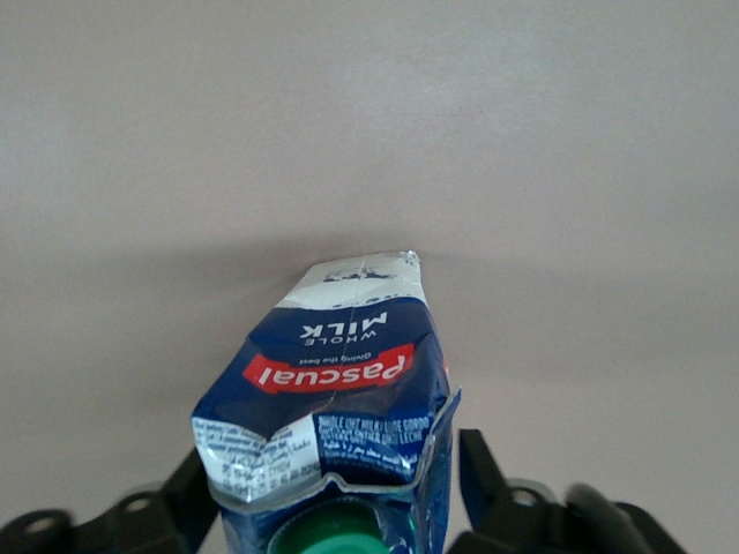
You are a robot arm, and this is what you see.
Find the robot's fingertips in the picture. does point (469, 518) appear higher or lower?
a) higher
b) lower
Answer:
b
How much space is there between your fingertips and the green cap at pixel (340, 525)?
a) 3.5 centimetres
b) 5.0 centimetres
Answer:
b
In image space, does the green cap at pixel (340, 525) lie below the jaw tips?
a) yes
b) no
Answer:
a
